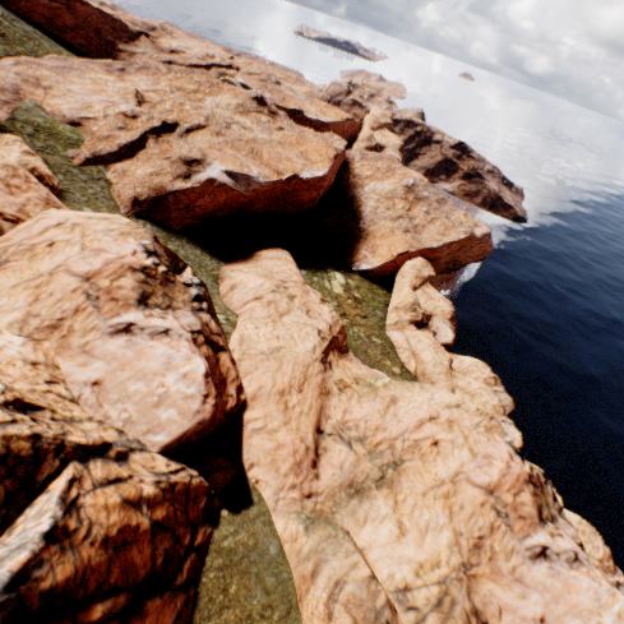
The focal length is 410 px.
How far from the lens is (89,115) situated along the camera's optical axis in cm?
4079

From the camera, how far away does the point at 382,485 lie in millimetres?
24470

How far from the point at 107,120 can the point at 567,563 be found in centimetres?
5156

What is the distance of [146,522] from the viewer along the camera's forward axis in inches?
609

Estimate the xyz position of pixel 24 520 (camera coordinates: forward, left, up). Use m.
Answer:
(12.47, 8.50, -6.10)

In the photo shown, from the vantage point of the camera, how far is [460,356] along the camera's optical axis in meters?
44.8

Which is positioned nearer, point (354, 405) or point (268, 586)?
point (268, 586)

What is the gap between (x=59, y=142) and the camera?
117ft

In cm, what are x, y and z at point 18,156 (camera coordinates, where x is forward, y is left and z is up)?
(2961, 2212, 1177)

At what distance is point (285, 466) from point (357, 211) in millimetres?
42277

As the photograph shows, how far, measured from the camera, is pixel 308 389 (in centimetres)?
2739

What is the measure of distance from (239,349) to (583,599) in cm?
2299

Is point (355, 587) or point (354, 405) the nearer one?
point (355, 587)

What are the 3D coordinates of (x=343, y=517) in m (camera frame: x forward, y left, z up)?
(23.25, -1.72, -11.10)

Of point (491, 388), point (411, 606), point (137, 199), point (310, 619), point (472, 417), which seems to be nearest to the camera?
point (310, 619)

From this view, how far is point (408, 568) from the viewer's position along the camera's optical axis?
21.6m

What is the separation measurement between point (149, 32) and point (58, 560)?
89.0m

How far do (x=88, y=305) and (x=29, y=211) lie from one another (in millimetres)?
10955

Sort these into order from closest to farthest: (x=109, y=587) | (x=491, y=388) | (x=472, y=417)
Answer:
1. (x=109, y=587)
2. (x=472, y=417)
3. (x=491, y=388)

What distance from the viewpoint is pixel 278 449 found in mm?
23674

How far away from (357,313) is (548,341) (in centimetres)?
2901

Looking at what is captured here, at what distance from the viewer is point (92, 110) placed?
41.3 m

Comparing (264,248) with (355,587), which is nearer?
(355,587)
